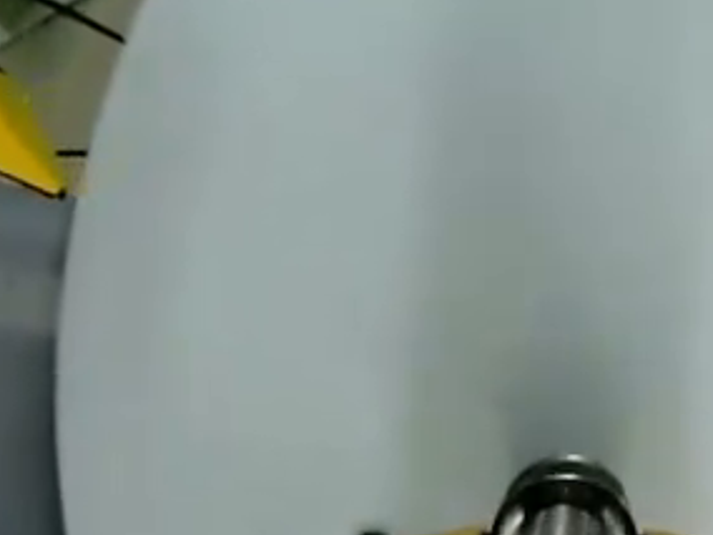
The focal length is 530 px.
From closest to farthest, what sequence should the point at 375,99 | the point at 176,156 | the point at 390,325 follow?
the point at 390,325 < the point at 375,99 < the point at 176,156

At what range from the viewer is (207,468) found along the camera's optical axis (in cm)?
19.3

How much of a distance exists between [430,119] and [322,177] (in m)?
0.04

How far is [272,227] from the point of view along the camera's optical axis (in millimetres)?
203

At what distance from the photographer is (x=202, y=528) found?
190 millimetres

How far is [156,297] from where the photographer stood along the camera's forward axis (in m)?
0.22

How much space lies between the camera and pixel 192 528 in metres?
0.19

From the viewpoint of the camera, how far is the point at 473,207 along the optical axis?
0.17 meters

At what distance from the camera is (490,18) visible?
0.619 feet

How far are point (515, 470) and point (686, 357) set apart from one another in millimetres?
63

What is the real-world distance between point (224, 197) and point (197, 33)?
4.19 inches

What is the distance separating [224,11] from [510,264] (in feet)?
0.66

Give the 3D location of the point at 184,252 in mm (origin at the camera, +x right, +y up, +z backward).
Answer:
(-74, 7, -219)

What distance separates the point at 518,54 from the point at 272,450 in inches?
6.62

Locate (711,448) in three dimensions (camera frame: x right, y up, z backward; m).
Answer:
(0.102, -0.054, -0.124)

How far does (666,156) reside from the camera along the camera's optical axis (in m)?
0.15

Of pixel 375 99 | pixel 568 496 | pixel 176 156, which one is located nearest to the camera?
pixel 568 496

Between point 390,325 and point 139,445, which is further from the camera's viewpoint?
point 139,445

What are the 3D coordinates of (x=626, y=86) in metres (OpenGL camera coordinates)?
(0.089, 0.066, -0.161)

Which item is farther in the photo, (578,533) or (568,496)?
(568,496)

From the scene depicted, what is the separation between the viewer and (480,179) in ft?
0.57

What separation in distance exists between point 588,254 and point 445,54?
0.315ft
